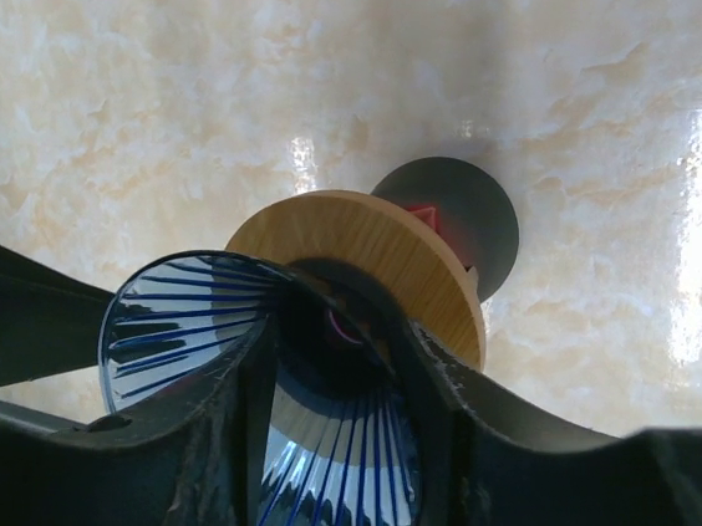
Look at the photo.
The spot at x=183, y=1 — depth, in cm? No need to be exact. 31 cm or so.
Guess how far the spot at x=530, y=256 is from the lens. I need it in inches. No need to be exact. Maybe 11 in.
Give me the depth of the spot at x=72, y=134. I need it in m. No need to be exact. 0.39 m, roughly.
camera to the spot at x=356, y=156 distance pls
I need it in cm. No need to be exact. 30 cm or so.
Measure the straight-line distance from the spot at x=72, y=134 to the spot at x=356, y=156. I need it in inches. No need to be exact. Straight line: 10 in.
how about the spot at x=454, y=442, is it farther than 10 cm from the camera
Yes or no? No.
